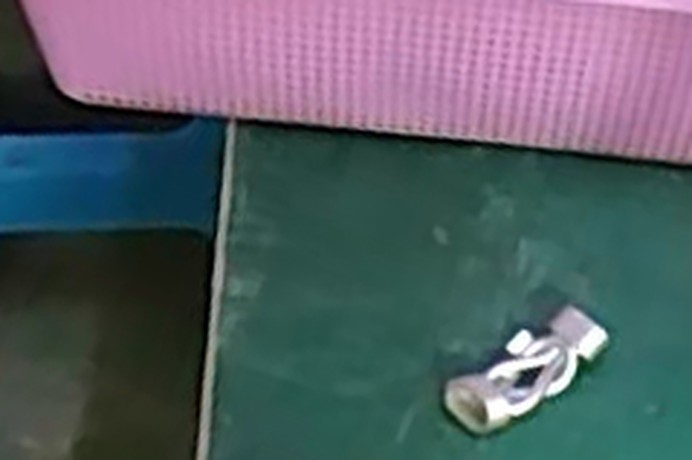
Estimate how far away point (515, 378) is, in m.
0.414
